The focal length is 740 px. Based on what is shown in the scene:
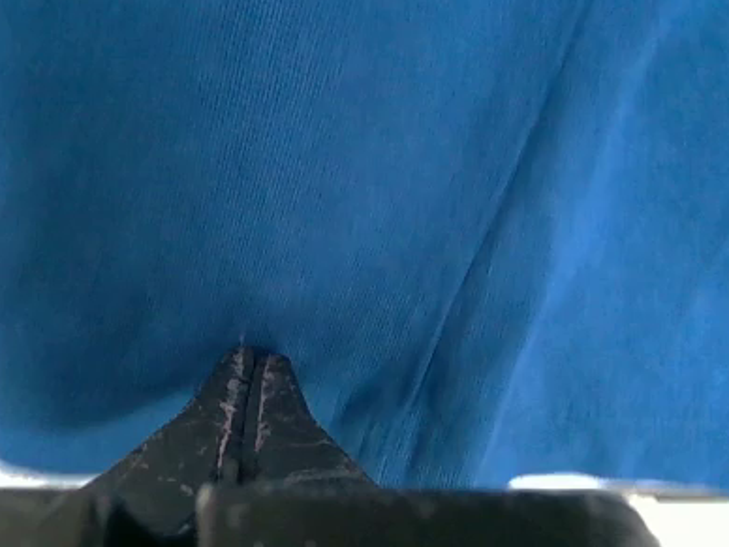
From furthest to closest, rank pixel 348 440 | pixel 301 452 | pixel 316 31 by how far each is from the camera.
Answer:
1. pixel 348 440
2. pixel 316 31
3. pixel 301 452

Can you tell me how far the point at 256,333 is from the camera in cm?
14.5

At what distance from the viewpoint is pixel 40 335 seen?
136 millimetres

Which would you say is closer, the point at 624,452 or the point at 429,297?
the point at 429,297

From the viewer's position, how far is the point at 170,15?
0.109 metres

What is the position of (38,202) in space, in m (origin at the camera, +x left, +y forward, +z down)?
(0.057, 0.123, -0.012)

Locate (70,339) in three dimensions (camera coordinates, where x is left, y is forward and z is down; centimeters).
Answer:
(5.7, 13.8, 1.3)

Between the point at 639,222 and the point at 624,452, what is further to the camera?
the point at 624,452

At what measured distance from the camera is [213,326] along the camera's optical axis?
0.468 ft

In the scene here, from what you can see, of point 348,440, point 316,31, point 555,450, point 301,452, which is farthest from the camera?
point 555,450

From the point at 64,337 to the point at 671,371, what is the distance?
0.129 meters

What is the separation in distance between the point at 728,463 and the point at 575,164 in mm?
99

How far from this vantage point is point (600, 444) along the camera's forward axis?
17.9cm

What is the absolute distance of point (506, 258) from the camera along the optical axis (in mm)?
140

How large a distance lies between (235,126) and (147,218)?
0.024m

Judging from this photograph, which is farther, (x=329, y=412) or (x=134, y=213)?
(x=329, y=412)

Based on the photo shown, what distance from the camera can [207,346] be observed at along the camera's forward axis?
14.5 cm

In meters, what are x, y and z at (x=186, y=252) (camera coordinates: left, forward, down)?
(0.033, 0.134, -0.004)

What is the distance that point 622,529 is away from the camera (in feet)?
0.115

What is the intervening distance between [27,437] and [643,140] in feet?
0.435

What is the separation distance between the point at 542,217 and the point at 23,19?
0.092m

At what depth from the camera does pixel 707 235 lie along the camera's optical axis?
0.150m
